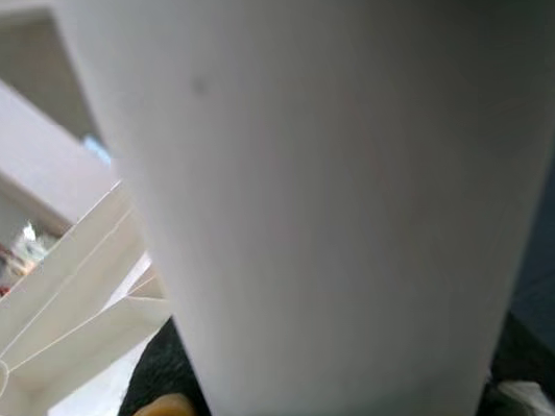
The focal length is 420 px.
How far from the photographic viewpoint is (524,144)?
51mm

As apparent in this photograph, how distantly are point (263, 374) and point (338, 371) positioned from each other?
0.011 meters

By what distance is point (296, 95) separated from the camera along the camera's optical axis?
48mm

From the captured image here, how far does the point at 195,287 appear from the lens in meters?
0.061

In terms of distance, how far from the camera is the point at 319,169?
0.170 ft

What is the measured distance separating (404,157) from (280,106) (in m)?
0.016

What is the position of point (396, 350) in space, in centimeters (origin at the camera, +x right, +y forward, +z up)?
(1.8, 6.2, -2.1)

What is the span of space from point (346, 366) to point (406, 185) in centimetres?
2.9

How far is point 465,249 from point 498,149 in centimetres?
1.4

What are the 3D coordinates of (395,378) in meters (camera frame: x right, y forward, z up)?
(0.018, 0.064, -0.026)

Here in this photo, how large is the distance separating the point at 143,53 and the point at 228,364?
4.6cm

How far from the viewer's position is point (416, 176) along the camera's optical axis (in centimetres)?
5.1

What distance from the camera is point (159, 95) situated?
0.169 ft

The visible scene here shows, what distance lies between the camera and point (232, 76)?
0.048 m

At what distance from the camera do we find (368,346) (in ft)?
0.200

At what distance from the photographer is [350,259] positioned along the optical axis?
0.183ft

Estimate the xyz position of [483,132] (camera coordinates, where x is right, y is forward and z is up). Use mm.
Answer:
(24, 49, 9)
